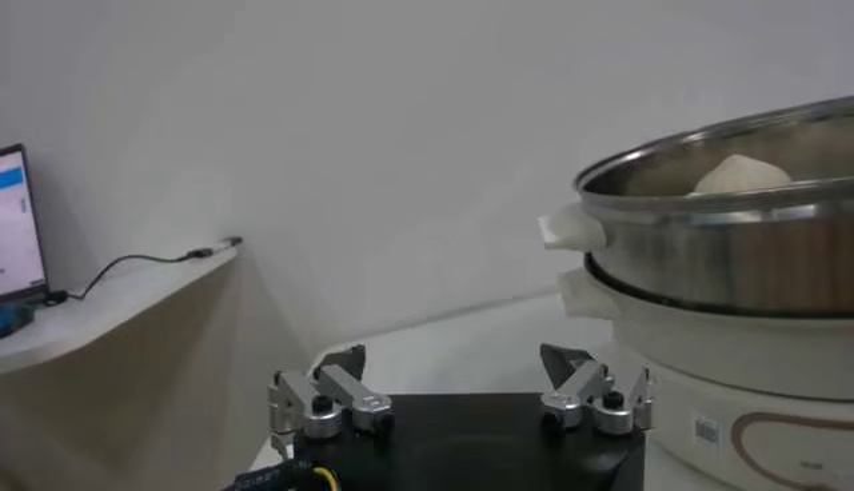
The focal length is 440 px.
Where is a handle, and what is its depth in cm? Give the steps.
Pixel: (570, 228)
Edge pixels: (543, 236), (599, 222)
Size in pixels = √((599 - 543)² + (236 - 222)²) = 58 px
Real size ≈ 4.4 cm
Distance = focal length × real size / size in pixels = 440 × 4.4 / 58 = 33.4 cm
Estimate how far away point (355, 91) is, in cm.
64.8
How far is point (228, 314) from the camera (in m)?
0.77
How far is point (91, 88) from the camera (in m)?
0.68
